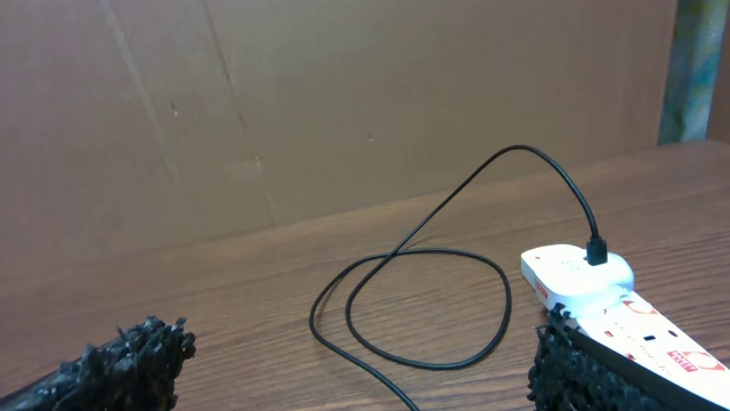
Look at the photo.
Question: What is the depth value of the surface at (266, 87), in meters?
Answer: Roughly 0.576 m.

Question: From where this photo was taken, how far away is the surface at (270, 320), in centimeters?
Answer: 42.3 cm, roughly.

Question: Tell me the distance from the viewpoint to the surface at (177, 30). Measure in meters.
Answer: 0.542 m.

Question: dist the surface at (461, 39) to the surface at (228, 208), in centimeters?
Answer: My estimate is 47.1 cm.

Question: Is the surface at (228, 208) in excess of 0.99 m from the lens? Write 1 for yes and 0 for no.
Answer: 0

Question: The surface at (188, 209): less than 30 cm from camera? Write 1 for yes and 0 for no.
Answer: 0

